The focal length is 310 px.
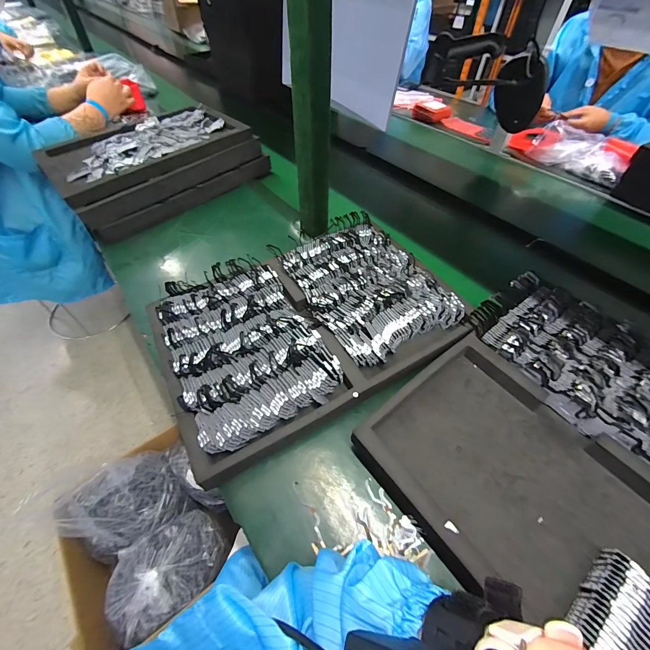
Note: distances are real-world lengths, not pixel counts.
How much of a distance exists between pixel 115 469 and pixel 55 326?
0.965m

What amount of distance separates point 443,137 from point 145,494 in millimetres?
1439

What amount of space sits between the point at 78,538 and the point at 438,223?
4.460 ft

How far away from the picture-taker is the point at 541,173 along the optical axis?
870 mm

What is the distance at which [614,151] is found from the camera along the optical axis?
756 millimetres

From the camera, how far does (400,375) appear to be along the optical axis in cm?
40.9

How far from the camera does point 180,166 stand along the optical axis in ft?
2.250

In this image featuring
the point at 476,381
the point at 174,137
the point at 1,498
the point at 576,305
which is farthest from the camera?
the point at 1,498

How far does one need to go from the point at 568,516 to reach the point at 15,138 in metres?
1.345

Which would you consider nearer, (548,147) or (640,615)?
(640,615)

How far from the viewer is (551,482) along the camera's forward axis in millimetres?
339

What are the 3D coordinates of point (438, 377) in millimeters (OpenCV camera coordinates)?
(152, 70, 411)

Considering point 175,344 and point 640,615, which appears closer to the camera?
point 640,615

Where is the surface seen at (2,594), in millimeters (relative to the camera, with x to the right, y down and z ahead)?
(-865, 723, 823)

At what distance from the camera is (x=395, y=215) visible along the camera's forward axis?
111.2 centimetres

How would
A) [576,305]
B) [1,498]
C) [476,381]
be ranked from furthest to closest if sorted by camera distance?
1. [1,498]
2. [576,305]
3. [476,381]

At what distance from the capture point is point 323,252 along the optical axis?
0.540 metres

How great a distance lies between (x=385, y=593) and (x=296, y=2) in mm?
593

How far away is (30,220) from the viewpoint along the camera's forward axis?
96.8cm

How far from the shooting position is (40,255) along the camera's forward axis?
40.01 inches

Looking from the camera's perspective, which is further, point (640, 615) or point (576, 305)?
point (576, 305)

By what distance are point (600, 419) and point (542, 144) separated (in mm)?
804

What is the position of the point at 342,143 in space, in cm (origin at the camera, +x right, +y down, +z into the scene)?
(5.4, -57.0, 96.3)
